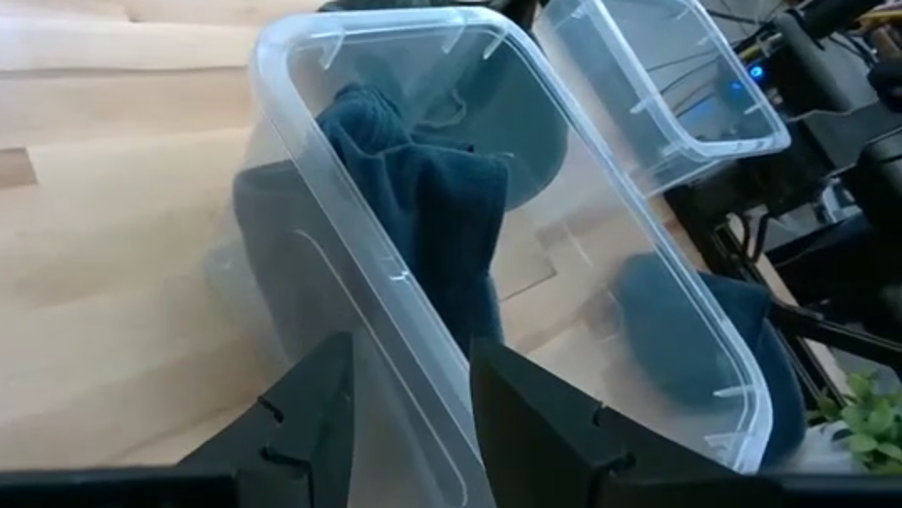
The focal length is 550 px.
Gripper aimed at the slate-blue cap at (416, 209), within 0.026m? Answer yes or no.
Yes

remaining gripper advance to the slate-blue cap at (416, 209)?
Approximately 8.5cm

